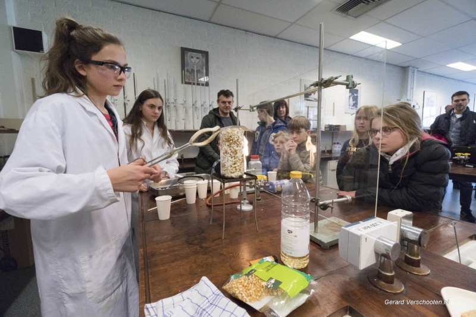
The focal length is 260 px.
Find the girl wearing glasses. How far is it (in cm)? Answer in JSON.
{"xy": [399, 163], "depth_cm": 125.7}
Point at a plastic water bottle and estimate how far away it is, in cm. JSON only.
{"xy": [295, 223], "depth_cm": 77.9}
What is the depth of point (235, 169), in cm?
99.7
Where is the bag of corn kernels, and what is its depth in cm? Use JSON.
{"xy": [271, 288], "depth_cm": 62.4}
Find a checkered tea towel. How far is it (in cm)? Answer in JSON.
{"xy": [196, 304], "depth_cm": 62.6}
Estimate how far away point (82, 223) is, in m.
0.923
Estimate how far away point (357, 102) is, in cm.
94.3
